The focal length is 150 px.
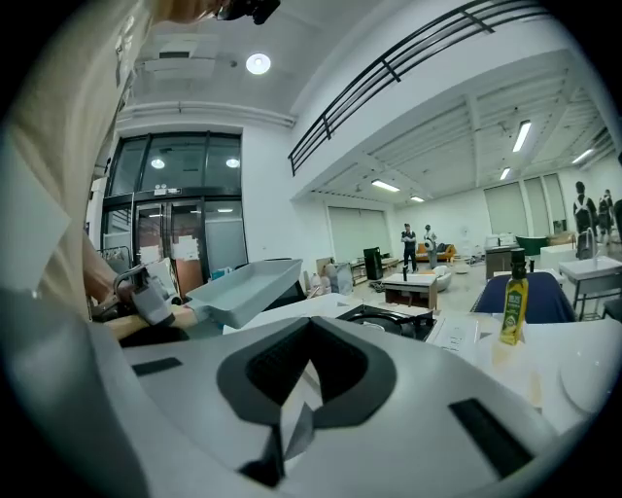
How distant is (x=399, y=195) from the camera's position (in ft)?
15.180

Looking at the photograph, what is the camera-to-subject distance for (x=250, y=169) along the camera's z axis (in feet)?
10.193

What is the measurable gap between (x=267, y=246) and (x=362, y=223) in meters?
3.513

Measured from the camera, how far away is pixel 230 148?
10.293 feet

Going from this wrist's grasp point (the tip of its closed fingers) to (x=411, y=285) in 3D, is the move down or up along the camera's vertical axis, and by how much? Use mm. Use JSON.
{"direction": "down", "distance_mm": 374}

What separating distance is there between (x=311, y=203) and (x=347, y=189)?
1195 mm

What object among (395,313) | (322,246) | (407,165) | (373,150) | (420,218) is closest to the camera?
(395,313)

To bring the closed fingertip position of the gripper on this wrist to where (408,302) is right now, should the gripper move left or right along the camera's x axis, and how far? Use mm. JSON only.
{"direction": "right", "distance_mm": 1163}

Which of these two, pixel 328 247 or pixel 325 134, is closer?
pixel 325 134

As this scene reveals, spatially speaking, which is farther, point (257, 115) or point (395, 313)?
point (257, 115)

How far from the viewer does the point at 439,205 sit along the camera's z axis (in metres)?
4.183

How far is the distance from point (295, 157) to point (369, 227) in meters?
3.530

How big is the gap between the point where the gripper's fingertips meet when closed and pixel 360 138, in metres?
2.357

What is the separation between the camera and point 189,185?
8.551 feet

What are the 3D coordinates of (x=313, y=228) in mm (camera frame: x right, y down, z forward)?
(48, -513, 3879)

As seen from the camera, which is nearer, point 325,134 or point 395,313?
point 395,313

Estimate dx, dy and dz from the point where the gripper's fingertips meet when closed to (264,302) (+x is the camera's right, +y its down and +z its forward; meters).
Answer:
(-0.066, 0.033, 0.107)

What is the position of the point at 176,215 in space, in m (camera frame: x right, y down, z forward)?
(-2.939, -0.693, 2.482)

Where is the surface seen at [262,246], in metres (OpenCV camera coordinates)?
(-1.087, -0.016, 3.176)

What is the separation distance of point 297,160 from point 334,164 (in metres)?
1.516

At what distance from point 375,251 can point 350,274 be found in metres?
1.475

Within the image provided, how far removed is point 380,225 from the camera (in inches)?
218.83

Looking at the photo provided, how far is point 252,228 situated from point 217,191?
123.5 cm

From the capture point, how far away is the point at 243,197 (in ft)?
9.940

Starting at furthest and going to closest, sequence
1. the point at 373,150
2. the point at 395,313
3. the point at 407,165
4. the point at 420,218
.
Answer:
1. the point at 420,218
2. the point at 407,165
3. the point at 373,150
4. the point at 395,313

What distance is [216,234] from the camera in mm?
2909

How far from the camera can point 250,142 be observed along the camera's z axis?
3.119 meters
